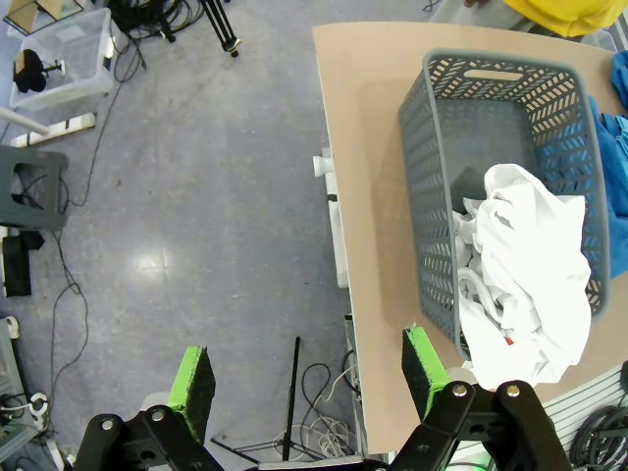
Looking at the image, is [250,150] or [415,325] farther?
[250,150]

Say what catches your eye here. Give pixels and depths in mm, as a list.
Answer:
- white garment [526,279]: 283 mm

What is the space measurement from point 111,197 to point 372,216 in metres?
1.24

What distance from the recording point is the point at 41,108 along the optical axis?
1.23 m

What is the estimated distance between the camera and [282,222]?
4.259 feet

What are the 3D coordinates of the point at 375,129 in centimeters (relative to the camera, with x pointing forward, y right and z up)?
(42.5, 7.8, 13.5)

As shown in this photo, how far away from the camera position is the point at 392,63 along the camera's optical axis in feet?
1.39

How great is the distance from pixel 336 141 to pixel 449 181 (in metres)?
0.15

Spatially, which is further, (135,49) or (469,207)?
(135,49)

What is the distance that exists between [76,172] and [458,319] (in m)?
1.54

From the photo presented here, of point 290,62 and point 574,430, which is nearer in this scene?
point 574,430

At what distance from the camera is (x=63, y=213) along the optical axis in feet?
4.17

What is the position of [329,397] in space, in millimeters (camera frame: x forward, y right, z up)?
(1323, 65, -639)

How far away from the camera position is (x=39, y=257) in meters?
1.27

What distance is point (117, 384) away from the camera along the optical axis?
1292 millimetres

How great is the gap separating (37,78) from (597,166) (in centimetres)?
187.9

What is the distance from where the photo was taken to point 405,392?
436 mm

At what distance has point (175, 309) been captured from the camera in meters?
1.29
